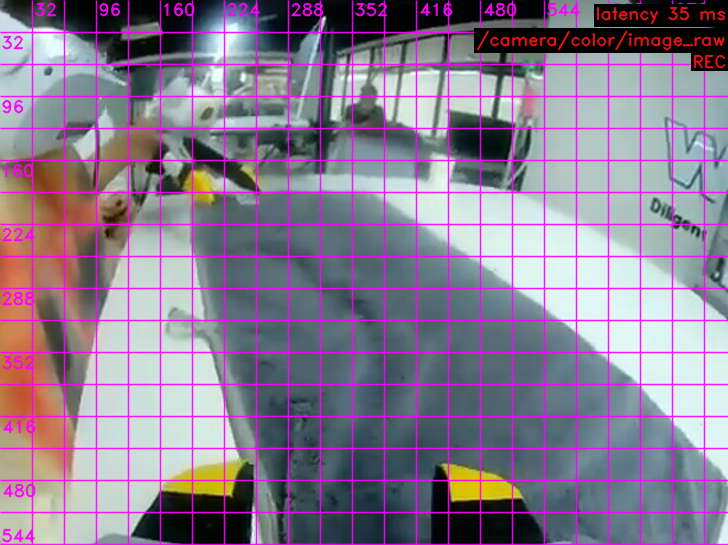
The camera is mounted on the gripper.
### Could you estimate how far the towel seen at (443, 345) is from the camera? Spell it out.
Ten inches.

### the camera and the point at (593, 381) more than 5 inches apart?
Yes.

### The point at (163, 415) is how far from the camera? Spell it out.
Six inches.

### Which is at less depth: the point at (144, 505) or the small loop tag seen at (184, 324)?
The point at (144, 505).

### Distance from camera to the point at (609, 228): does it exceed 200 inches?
No.

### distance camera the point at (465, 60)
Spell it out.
One hundred forty-seven inches.

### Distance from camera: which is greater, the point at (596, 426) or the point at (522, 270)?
The point at (522, 270).

